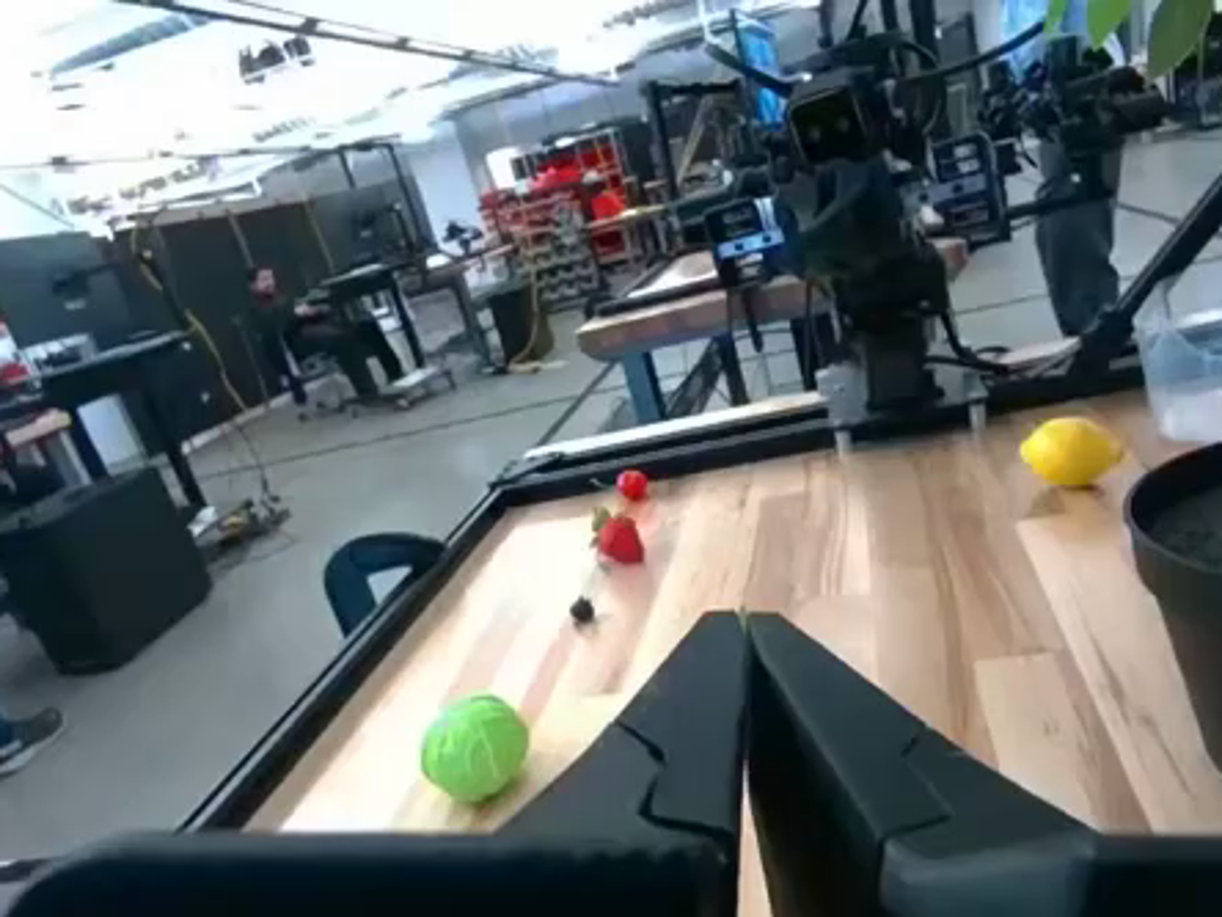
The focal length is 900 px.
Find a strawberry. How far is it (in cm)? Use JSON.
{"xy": [617, 541], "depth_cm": 61.7}
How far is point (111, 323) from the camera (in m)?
3.877
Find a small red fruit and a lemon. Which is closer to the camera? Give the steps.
Small red fruit: pixel (634, 483), depth ≈ 72.5 cm
Lemon: pixel (1069, 452), depth ≈ 52.6 cm
Comparison: 52.6 < 72.5
Closer: lemon
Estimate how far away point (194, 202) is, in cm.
456.0
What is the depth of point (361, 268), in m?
4.833
